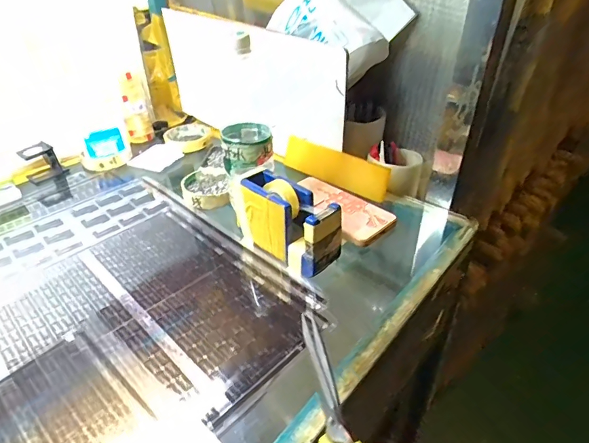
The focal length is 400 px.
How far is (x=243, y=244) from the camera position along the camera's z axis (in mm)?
496

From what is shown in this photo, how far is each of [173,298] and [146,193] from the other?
0.770 feet

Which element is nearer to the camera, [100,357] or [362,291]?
[100,357]

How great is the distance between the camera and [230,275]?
0.445 meters

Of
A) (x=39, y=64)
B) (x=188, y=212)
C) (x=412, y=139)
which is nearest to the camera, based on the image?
(x=188, y=212)

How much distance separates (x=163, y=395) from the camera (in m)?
0.329

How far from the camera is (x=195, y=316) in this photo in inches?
15.66

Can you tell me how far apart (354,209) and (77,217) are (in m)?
0.382

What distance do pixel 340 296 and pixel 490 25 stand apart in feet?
1.570

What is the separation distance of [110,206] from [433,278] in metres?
0.447

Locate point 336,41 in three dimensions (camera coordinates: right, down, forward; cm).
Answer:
(6.4, -27.1, 60.2)

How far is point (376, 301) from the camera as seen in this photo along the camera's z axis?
0.691m

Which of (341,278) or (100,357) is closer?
(100,357)

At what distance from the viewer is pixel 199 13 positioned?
0.718 metres

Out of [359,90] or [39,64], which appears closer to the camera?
[359,90]

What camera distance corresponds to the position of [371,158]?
618 millimetres

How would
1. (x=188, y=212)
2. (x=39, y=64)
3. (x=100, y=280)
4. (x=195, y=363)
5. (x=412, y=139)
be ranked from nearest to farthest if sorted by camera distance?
(x=195, y=363), (x=100, y=280), (x=188, y=212), (x=412, y=139), (x=39, y=64)

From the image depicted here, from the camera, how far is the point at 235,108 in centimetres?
77.1

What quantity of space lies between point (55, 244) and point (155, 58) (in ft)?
1.559

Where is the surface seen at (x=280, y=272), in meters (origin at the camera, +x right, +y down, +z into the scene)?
(-0.016, 0.058, 0.452)

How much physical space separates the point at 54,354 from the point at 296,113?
47.1cm

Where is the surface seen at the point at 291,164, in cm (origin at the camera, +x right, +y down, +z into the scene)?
(-0.5, -9.6, 66.9)

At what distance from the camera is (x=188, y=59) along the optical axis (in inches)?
30.72
